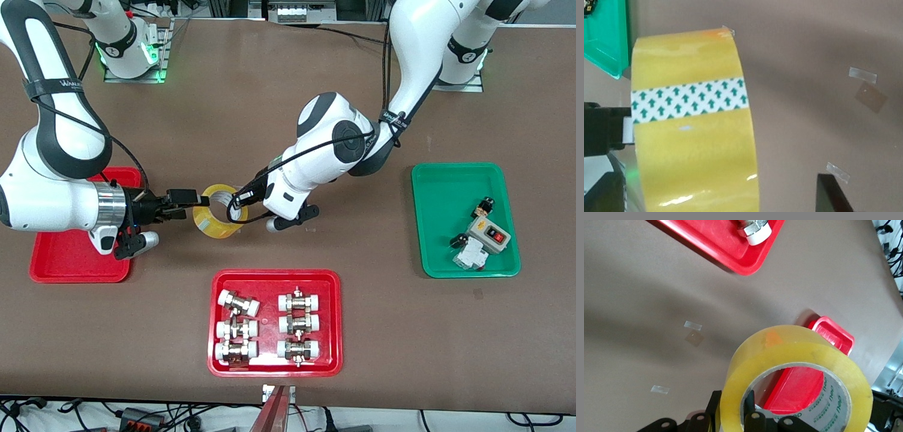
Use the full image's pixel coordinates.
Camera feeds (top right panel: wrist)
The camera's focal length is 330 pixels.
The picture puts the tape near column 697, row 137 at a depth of 7 inches.
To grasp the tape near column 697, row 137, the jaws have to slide left.
